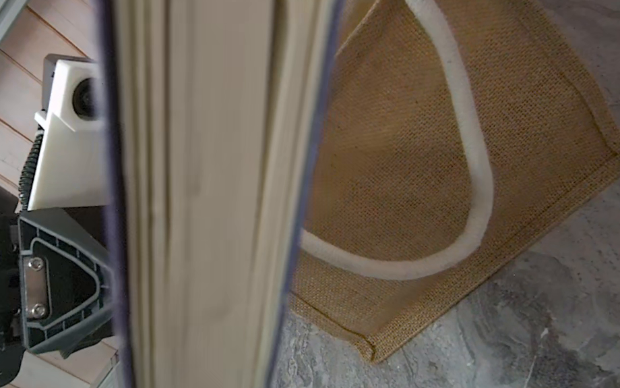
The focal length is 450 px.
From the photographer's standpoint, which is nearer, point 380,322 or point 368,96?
point 368,96

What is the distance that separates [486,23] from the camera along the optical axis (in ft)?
1.075

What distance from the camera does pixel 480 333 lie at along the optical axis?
39.4 cm

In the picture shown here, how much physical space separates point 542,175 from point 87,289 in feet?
1.109

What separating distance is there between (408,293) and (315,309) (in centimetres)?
7.7

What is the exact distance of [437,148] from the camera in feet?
1.142

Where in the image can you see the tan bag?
(442, 103)

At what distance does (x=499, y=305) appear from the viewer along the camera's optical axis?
40.0cm

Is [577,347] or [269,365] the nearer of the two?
[269,365]

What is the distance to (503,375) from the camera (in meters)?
0.368

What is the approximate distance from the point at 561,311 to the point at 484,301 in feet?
0.169

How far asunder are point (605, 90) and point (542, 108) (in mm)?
120

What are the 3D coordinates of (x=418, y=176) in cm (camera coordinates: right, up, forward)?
(7.1, 1.1, 35.3)

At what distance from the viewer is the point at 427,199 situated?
36.2 cm

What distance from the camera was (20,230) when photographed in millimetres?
189

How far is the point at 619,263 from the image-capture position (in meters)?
0.368

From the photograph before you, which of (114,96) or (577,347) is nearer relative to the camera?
(114,96)

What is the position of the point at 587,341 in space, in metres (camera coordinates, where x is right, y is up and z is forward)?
(0.174, -0.091, 0.351)
